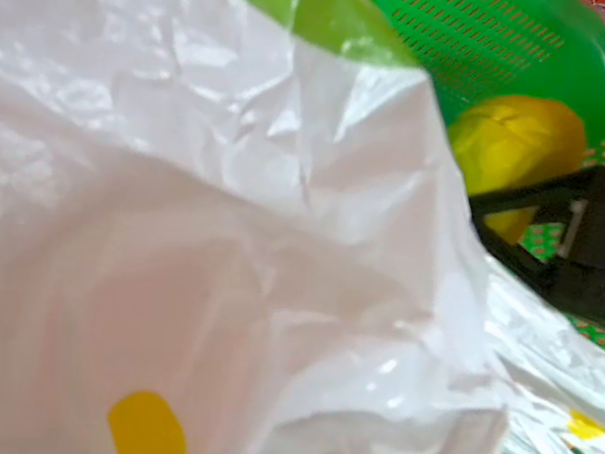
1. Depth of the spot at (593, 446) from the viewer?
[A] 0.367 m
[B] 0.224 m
[B]
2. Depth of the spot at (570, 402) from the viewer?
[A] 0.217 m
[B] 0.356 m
[A]
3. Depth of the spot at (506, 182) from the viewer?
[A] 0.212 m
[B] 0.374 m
[B]
